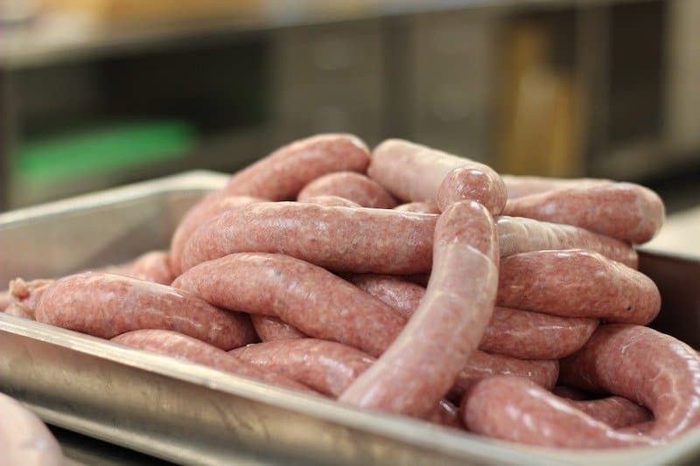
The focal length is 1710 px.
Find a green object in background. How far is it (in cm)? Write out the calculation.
Position in the image: (104, 149)
Edges: (15, 166), (195, 133)
Apparent span = sqrt((195 - 15)^2 + (166 - 133)^2) = 183 px
Actual span ≈ 34.9 cm
Distance = focal length * actual span / apparent span = 1710 * 34.9 / 183 = 326.1 cm
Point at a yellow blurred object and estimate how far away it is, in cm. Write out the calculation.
Position in the image: (537, 109)
Edges: (527, 22), (546, 174)
Apparent span = sqrt((546 - 527)^2 + (174 - 22)^2) = 153 px
Actual span ≈ 35.0 cm
Distance = focal length * actual span / apparent span = 1710 * 35.0 / 153 = 391.2 cm
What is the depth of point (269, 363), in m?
1.788
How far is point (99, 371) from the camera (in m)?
1.770
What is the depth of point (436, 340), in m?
1.711
